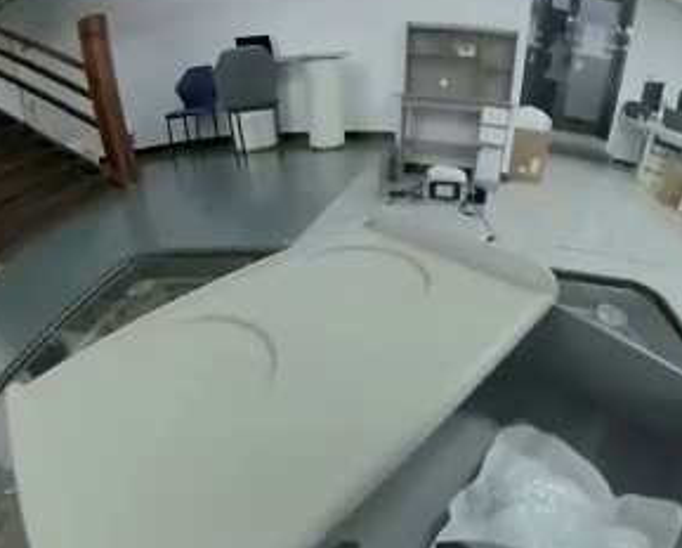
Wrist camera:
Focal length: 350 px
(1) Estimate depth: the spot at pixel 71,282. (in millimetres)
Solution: Approximately 1328 mm.
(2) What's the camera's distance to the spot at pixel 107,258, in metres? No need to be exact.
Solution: Approximately 1.47 m.
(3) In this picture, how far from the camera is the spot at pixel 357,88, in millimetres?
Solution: Maybe 3117 mm.
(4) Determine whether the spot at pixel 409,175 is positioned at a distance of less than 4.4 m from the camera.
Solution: yes
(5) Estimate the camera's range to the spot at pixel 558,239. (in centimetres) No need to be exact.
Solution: I'd estimate 198 cm.
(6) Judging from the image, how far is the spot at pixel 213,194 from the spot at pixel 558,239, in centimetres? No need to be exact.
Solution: About 202 cm apart.
